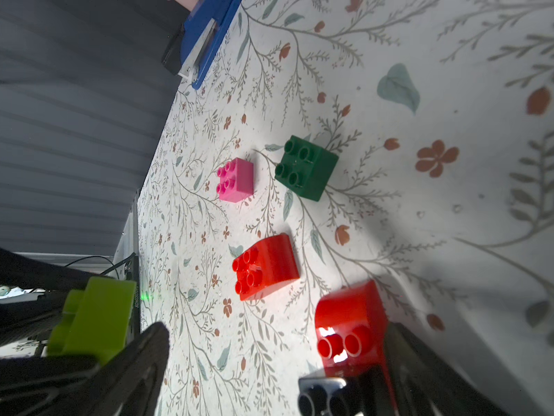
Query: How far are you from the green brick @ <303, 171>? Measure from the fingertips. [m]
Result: 0.092 m.
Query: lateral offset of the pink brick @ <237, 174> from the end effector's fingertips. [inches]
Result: Maybe 1.6 in to the left.
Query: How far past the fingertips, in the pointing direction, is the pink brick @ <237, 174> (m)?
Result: The pink brick @ <237, 174> is 0.142 m ahead.
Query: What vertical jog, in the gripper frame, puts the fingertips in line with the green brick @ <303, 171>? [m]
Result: It's 0.038 m up in the gripper's frame.
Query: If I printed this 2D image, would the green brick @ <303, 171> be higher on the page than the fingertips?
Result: Yes.
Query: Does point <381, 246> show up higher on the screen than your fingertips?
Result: Yes.
